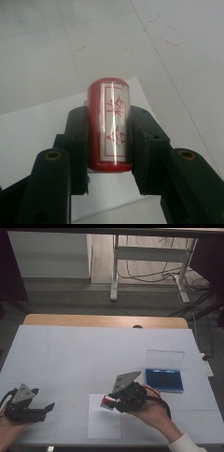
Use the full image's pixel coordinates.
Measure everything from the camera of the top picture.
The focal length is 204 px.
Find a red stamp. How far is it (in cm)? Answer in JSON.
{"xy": [111, 124], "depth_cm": 9.2}
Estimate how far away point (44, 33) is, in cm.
23.6
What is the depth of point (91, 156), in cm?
9.0
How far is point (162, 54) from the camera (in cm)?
22.4
